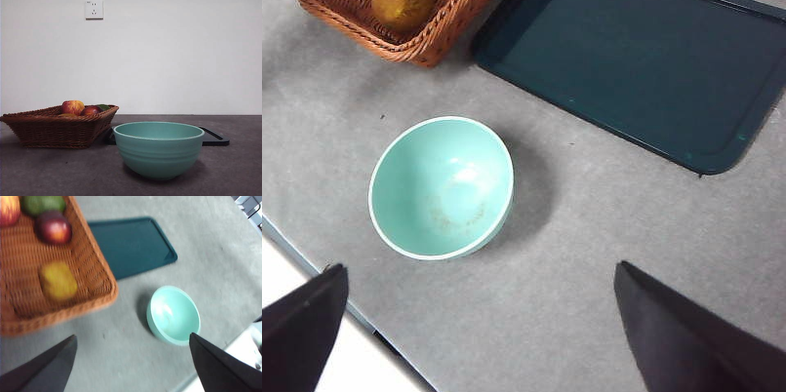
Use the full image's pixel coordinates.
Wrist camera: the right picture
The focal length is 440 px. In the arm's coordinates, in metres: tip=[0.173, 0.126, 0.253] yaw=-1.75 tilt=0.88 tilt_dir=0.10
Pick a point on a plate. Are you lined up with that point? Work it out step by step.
Plate: pixel (635, 50)
Going straight down, the gripper lands at: (579, 351)
Error right in the picture ≈ 0.073 m
Error up in the picture ≈ 0.251 m
Picture right, in the arm's axes = (cos(yaw), sin(yaw)) = (cos(-1.75), sin(-1.75)) = (-0.178, -0.984)
Picture up, in the arm's axes = (-sin(yaw), cos(yaw)) = (0.984, -0.178)
Move = error right × picture right + error up × picture up = 0.073 × (-0.178, -0.984) + 0.251 × (0.984, -0.178) = (0.234, -0.117) m
Goal = tip + move = (0.173, 0.126) + (0.234, -0.117) = (0.407, 0.009) m
Distance to move = √(0.234² + (-0.117)²) = 0.262 m
Lined up (within 0.02 m)? 0.262 ≥ 0.02, so no
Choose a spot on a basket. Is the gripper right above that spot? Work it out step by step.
Basket: pixel (425, 46)
Going straight down, the gripper lands at: (579, 351)
Error right in the picture ≈ -0.108 m
Error up in the picture ≈ 0.253 m
Picture right, in the arm's axes = (cos(yaw), sin(yaw)) = (cos(-1.75), sin(-1.75)) = (-0.178, -0.984)
Picture up, in the arm's axes = (-sin(yaw), cos(yaw)) = (0.984, -0.178)
Move = error right × picture right + error up × picture up = -0.108 × (-0.178, -0.984) + 0.253 × (0.984, -0.178) = (0.268, 0.061) m
Goal = tip + move = (0.173, 0.126) + (0.268, 0.061) = (0.441, 0.187) m
Distance to move = √(0.268² + 0.061²) = 0.275 m
Lined up (within 0.02 m)? 0.275 ≥ 0.02, so no
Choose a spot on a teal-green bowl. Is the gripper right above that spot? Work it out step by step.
Teal-green bowl: pixel (442, 187)
Going straight down, the gripper lands at: (579, 351)
Error right in the picture ≈ -0.109 m
Error up in the picture ≈ 0.138 m
Picture right, in the arm's axes = (cos(yaw), sin(yaw)) = (cos(-1.75), sin(-1.75)) = (-0.178, -0.984)
Picture up, in the arm's axes = (-sin(yaw), cos(yaw)) = (0.984, -0.178)
Move = error right × picture right + error up × picture up = -0.109 × (-0.178, -0.984) + 0.138 × (0.984, -0.178) = (0.155, 0.083) m
Goal = tip + move = (0.173, 0.126) + (0.155, 0.083) = (0.328, 0.209) m
Distance to move = √(0.155² + 0.083²) = 0.176 m
Lined up (within 0.02 m)? 0.176 ≥ 0.02, so no
